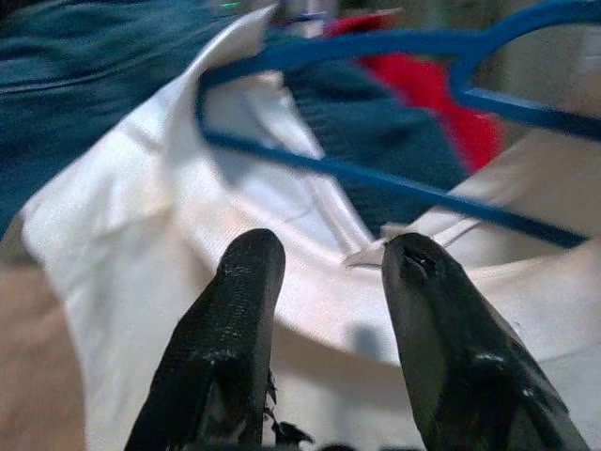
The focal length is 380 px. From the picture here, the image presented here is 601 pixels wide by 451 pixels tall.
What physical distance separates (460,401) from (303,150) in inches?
5.94

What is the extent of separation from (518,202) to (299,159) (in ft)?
0.33

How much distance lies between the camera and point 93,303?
0.545 ft

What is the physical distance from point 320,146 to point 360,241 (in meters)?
0.06

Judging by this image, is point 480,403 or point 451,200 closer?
point 480,403

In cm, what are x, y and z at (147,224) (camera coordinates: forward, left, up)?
(16.4, 6.7, 0.1)

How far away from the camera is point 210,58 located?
0.534 feet

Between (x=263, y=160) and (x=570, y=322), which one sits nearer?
(x=570, y=322)

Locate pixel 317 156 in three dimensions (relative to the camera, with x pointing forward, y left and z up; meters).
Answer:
(0.196, -0.007, 0.036)

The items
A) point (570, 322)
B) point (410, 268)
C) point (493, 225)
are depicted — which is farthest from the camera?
point (493, 225)

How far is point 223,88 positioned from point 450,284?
0.485 ft

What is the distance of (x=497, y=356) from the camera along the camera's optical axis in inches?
2.36

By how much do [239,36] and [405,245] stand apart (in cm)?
12.1

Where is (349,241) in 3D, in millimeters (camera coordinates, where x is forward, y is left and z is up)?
(186, -22, -7)

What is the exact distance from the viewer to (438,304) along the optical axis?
0.07 meters

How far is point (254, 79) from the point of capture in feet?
0.59

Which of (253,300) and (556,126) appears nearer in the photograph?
(253,300)

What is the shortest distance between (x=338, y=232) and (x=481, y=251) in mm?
65

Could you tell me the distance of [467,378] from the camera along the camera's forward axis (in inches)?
2.38

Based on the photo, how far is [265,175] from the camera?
0.19 meters

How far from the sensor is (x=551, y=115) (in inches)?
5.68

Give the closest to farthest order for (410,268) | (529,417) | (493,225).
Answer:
(529,417) < (410,268) < (493,225)

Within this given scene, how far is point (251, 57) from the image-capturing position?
0.560 feet
